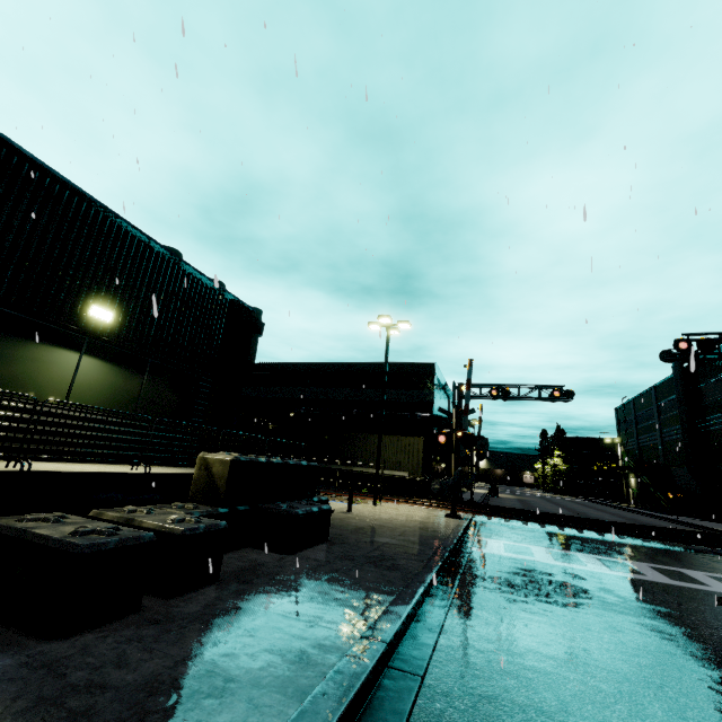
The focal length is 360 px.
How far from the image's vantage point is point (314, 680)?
3270mm

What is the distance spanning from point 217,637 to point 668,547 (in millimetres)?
19165

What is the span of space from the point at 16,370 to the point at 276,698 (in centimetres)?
679

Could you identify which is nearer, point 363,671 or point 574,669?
point 363,671

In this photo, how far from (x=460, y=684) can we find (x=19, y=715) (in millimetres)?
3885

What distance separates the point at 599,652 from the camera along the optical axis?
16.5 ft

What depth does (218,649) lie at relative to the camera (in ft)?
11.9

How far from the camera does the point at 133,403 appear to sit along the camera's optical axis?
832 centimetres

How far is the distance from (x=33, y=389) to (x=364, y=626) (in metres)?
6.89

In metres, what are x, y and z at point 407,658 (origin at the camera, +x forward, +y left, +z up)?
(4.21, -0.55, -3.47)

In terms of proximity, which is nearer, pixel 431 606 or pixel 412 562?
pixel 431 606

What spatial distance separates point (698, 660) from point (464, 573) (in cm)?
409

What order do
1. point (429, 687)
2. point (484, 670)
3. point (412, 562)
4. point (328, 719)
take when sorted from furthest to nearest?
point (412, 562)
point (484, 670)
point (429, 687)
point (328, 719)

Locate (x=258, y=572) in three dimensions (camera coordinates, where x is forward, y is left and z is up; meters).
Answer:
(6.11, 1.73, -3.58)

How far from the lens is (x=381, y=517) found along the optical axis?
14.3 metres

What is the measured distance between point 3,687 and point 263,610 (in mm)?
2473

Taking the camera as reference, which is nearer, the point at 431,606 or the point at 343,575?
the point at 431,606

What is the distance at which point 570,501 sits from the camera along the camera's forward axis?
52250 mm

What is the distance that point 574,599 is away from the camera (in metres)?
7.25

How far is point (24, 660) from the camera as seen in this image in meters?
3.14

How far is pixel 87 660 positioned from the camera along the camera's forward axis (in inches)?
127

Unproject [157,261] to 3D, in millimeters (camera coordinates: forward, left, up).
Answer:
(8789, 4958, 2431)

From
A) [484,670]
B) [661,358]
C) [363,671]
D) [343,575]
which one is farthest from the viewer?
[661,358]
